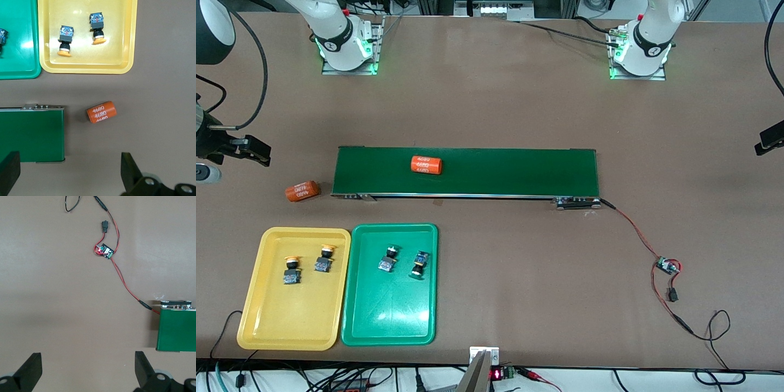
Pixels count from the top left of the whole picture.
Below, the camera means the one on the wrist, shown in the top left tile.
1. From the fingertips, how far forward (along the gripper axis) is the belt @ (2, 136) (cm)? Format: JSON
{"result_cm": 29.3}
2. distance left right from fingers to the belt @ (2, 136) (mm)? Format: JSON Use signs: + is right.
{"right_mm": -206}
